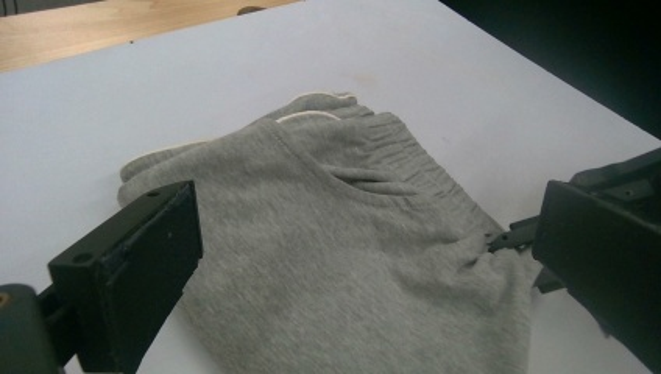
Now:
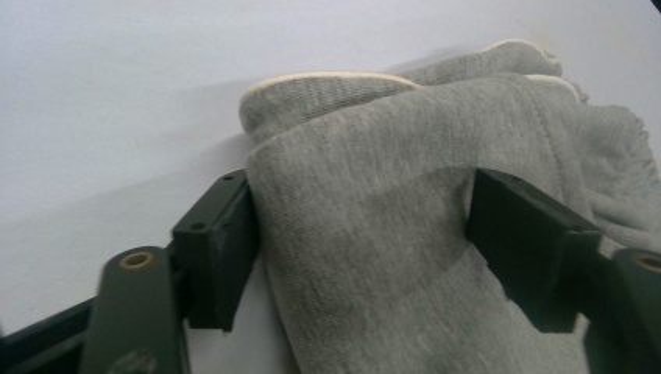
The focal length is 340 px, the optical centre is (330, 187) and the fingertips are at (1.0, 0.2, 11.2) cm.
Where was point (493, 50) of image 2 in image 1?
[288, 105]
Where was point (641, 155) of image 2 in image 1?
[395, 138]
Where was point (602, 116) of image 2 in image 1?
[338, 125]
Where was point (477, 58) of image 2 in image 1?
[277, 111]
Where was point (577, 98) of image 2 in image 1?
[335, 118]
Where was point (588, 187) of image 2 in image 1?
[347, 165]
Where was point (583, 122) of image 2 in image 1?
[325, 131]
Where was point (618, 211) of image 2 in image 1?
[364, 174]
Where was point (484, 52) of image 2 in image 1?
[282, 107]
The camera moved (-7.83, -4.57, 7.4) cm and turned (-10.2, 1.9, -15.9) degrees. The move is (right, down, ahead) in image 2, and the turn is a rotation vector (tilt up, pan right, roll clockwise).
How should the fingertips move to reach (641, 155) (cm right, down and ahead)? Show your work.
Match in image 1: (395, 138)
Lens distortion: small
Without the rotation = (395, 138) rotated by (10.2, -1.9, 15.9) degrees = (405, 94)
Disparity in x = 405 - 641 = -236 px
Pixels from centre = 405 - 330 = 75 px
Depth = (focal length * move right - pixels from centre * move ahead) / disparity = (340 * (-7.83) - 75 * 7.4) / (-236) = (-2662.2 - 555) / (-236) = -3217.2 / (-236) = 13.6 cm
Right of the camera ≈ 12.6 cm
Down from the camera ≈ -1.3 cm
From the fingertips = (right, down, depth) - fingertips = (12.6, -1.3, 13.6) - (1.0, 0.2, 11.2) = (11.6, -1.5, 2.4) cm
If I closed now, would that point be between the fingertips? no
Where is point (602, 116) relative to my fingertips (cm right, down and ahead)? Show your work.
Match in image 1: (338, 125)
Lens distortion: small
Without the rotation = (338, 125) rotated by (10.2, -1.9, 15.9) degrees = (353, 64)
Disparity in x = 353 - 602 = -249 px
Pixels from centre = 353 - 330 = 23 px
Depth = (focal length * move right - pixels from centre * move ahead) / disparity = (340 * (-7.83) - 23 * 7.4) / (-249) = (-2662.2 - 170.2) / (-249) = -2832.4 / (-249) = 11.4 cm
Right of the camera = (x - centre x) * depth / focal length = (602 - 330) * 11.4 / 340 = 9.1 cm
Down from the camera = (y - centre y) * depth / focal length = (116 - 187) * 11.4 / 340 = -2.4 cm
From the fingertips = (right, down, depth) - fingertips = (9.1, -2.4, 11.4) - (1.0, 0.2, 11.2) = (8.1, -2.6, 0.2) cm
If I closed now, would that point be between the fingertips? no
